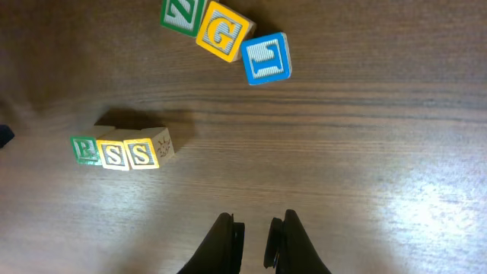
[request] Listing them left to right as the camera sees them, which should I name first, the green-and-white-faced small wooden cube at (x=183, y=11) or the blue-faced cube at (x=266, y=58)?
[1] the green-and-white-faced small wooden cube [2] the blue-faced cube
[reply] 1
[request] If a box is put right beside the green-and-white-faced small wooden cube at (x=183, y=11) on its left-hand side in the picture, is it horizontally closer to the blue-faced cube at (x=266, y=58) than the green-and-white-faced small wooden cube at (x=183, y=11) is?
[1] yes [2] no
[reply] 2
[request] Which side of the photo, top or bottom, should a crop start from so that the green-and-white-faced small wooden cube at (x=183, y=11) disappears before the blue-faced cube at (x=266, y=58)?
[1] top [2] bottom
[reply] 1
